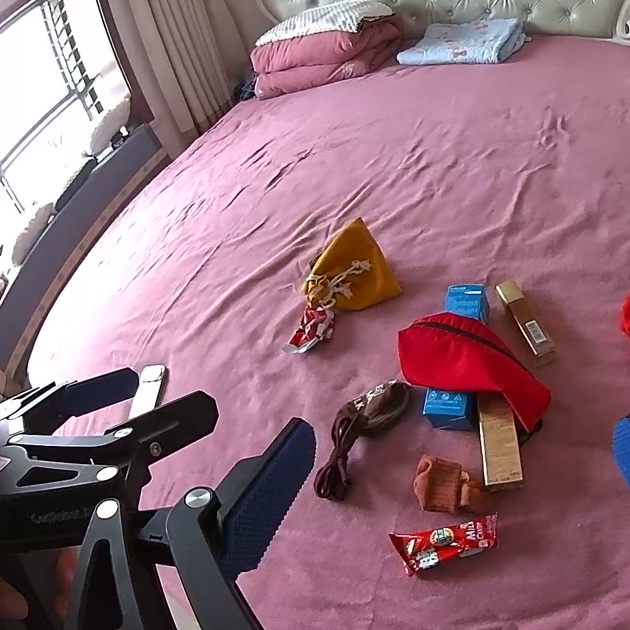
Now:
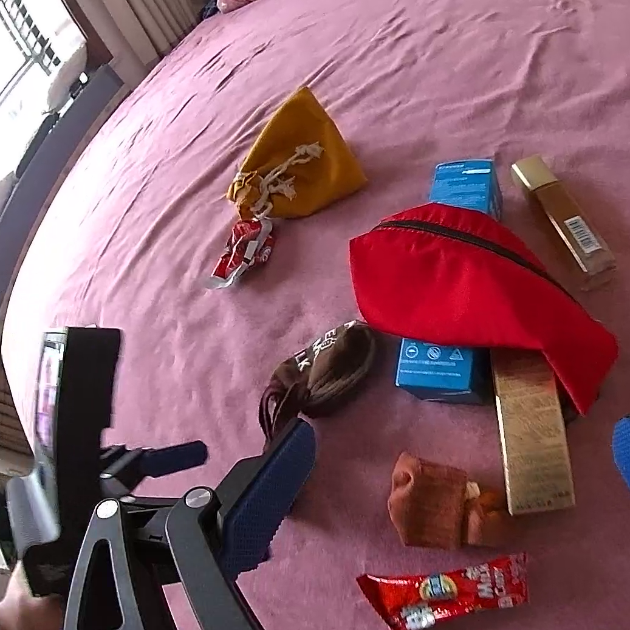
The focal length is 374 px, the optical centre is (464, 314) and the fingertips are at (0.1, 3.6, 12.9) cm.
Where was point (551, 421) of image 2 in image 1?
[509, 434]
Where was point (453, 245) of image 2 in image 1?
[458, 337]
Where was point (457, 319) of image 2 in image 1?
[458, 378]
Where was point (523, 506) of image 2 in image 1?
[493, 480]
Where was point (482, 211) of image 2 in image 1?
[475, 318]
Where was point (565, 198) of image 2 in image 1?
[528, 309]
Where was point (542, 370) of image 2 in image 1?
[506, 407]
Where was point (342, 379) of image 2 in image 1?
[387, 414]
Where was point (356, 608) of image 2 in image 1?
[383, 562]
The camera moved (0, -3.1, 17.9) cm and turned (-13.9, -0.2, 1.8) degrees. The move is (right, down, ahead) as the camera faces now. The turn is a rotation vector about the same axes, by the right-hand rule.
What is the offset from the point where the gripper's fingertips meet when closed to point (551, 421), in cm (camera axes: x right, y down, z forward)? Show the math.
Match in image 1: (509, 434)
Lens distortion: small
With the camera's turn undone = (509, 434) rotated by (13.9, 0.2, -1.8) degrees = (510, 338)
Shift in y = 338 - 421 = -83 px
Pixels from centre = 338 - 314 = 24 px
Depth = (focal length * move down - pixels from centre * move ahead) / shift = (374 * (-3.1) - 24 * 17.9) / (-83) = (-1159.4 - 429.6) / (-83) = -1589 / (-83) = 19.1 cm
Right of the camera ≈ 4.7 cm
Down from the camera ≈ 5.8 cm
From the fingertips = (right, down, depth) - fingertips = (4.7, 5.8, 19.1) - (0.1, 3.6, 12.9) = (4.6, 2.2, 6.2) cm
Would closing now pinch that exact spot? no
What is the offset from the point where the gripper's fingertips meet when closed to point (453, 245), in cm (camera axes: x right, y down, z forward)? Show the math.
Match in image 1: (458, 337)
Lens distortion: small
With the camera's turn undone = (458, 337) rotated by (13.9, 0.2, -1.8) degrees = (459, 246)
Shift in x = 459 - 453 = 6 px, too small to triangulate
Depth by eye ≈ 21.8 cm
Right of the camera = (x - centre x) * depth / focal length = (453 - 464) * 21.8 / 374 = -0.6 cm
Down from the camera = (y - centre y) * depth / focal length = (245 - 314) * 21.8 / 374 = -4.0 cm
From the fingertips = (right, down, depth) - fingertips = (-0.6, -4.0, 21.8) - (0.1, 3.6, 12.9) = (-0.7, -7.6, 8.9) cm
Would closing now pinch that exact spot? no
